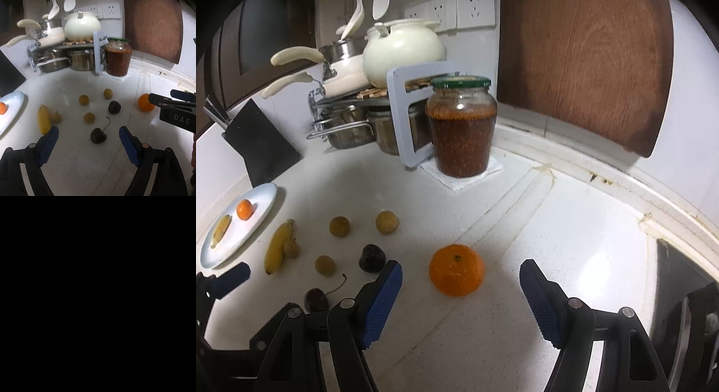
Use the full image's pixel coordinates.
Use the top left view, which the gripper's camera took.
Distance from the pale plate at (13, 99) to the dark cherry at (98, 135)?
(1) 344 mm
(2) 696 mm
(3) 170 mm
1
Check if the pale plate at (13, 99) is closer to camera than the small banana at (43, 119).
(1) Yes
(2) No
2
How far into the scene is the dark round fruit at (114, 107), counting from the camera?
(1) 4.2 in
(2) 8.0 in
2
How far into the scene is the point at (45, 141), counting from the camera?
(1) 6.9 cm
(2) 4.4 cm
1
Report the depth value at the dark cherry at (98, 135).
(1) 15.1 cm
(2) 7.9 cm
1
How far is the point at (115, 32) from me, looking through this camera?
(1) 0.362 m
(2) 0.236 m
1
